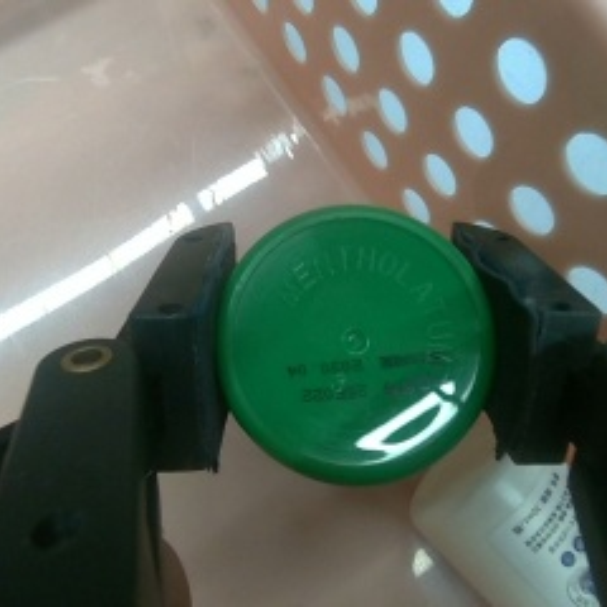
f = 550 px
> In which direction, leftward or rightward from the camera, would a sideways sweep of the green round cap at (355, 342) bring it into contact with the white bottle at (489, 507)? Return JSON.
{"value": "rightward"}
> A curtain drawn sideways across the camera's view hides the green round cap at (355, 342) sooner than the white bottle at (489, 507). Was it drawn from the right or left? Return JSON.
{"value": "left"}
